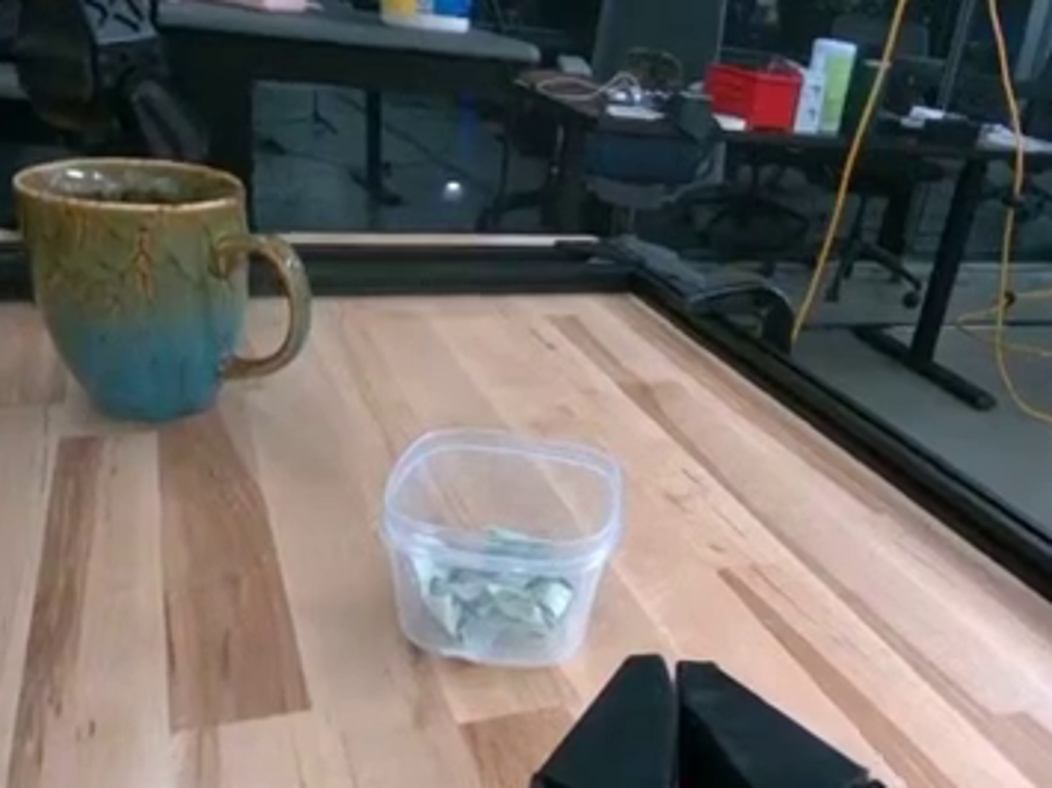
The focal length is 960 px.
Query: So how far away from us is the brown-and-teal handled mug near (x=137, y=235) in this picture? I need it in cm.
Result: 41.8
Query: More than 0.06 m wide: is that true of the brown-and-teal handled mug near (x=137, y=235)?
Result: Yep
